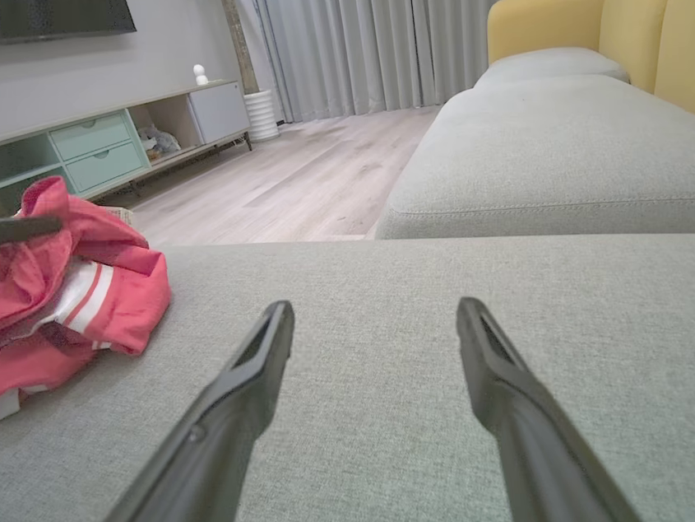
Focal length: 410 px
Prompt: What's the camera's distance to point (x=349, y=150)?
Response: Around 2.53 meters

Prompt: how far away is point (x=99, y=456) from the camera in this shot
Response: Around 0.22 meters

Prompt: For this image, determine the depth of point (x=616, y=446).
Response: Around 0.16 meters

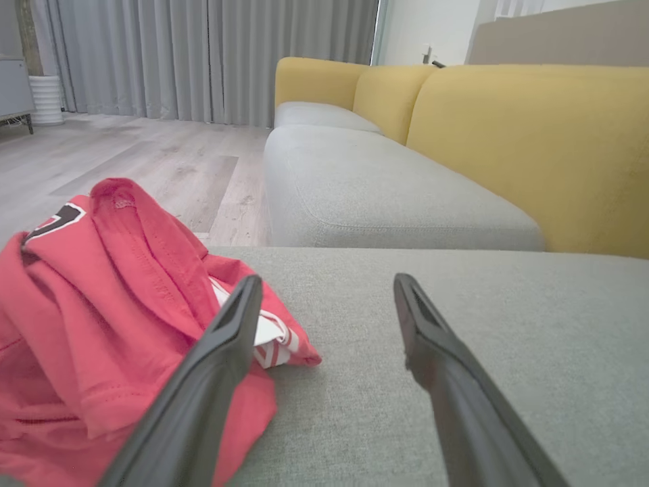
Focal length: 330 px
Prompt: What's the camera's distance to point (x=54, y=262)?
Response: Around 0.17 meters

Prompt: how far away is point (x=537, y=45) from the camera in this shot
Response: Around 1.25 meters

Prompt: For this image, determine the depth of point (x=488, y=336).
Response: Around 0.28 meters

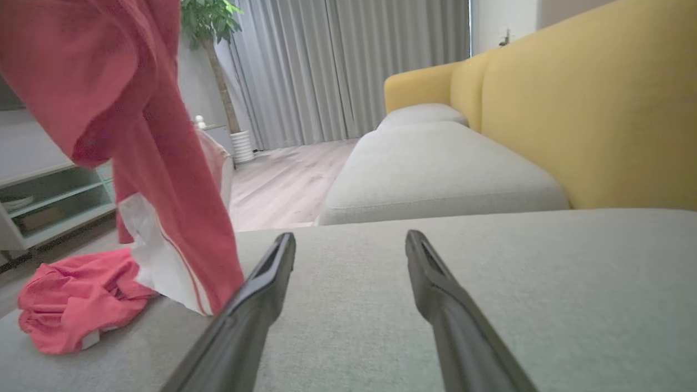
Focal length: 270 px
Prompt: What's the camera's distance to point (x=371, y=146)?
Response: Around 1.10 meters

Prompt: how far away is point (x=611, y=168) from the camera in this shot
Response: Around 0.49 meters

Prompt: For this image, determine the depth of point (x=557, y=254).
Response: Around 0.29 meters

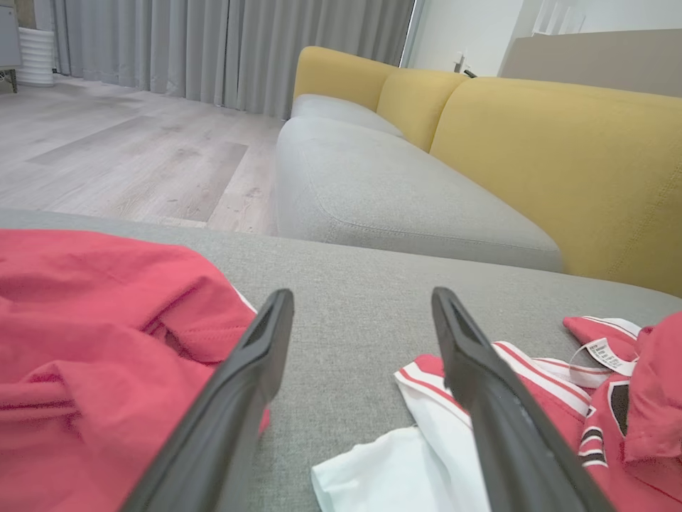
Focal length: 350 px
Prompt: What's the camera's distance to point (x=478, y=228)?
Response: Around 0.66 meters

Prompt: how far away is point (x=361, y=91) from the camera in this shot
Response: Around 2.61 meters

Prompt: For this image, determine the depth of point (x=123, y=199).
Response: Around 1.22 meters

